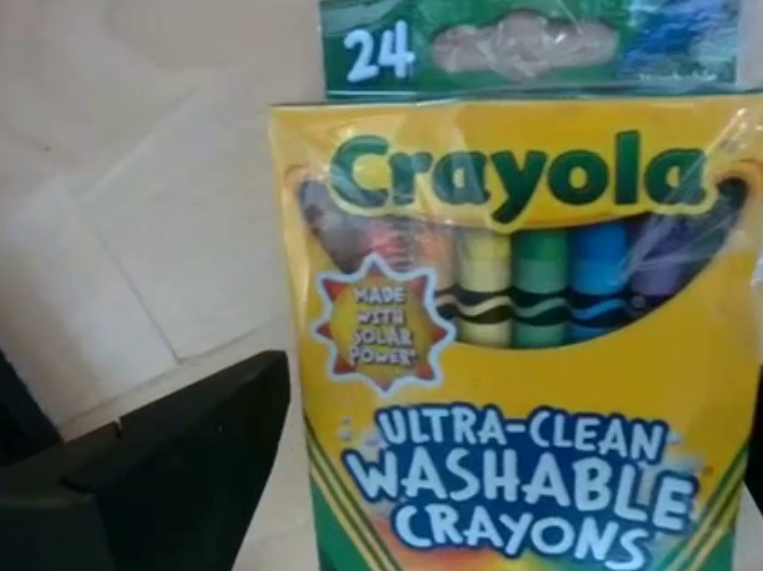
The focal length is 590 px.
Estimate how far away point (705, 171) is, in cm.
7.3
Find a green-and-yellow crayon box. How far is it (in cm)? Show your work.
Pixel: (529, 235)
Edge pixels: (296, 361), (761, 347)
Size in pixels = √((761 − 296)² + (361 − 347)²) = 465 px
Actual size ≈ 6.7 cm
Depth = focal length × actual size ÷ size in pixels = 590 × 6.7 ÷ 465 = 8.5 cm
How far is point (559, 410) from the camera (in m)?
0.085
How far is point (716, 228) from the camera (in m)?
0.074
